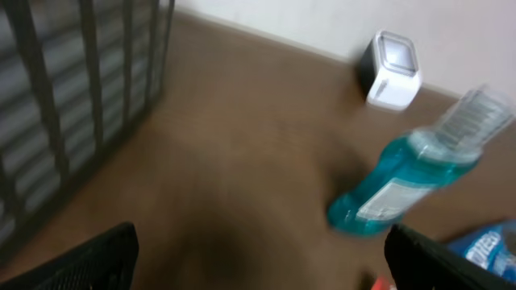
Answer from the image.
### Advance the TCP 6 cm along its approach direction: would it remain short of the grey basket at (83, 47)?
yes

### Do I correct left or right to get aligned with the grey basket at (83, 47)?
left

